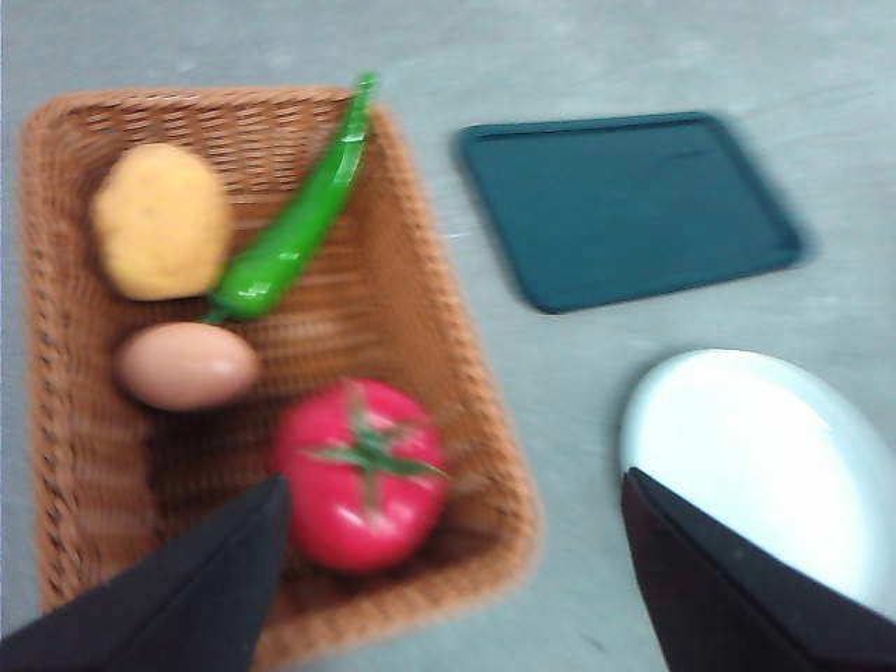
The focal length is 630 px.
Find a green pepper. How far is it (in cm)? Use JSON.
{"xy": [266, 269], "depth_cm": 34.0}
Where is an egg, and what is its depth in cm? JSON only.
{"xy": [175, 364], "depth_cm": 29.7}
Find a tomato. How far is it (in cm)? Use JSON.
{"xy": [356, 448], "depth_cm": 27.1}
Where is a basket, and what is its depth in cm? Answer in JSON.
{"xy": [129, 475], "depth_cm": 29.4}
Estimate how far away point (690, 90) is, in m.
0.590
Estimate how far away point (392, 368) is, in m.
0.363
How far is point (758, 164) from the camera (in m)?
0.556
